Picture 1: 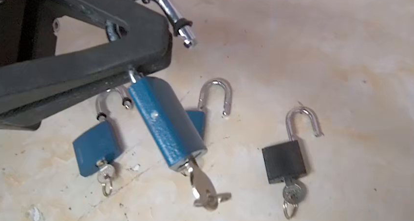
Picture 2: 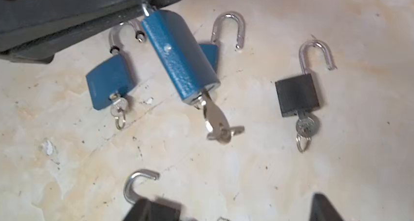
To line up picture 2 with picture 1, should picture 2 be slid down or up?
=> Down
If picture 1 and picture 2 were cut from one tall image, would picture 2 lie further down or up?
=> Down
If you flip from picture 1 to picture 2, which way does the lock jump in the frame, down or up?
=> Up
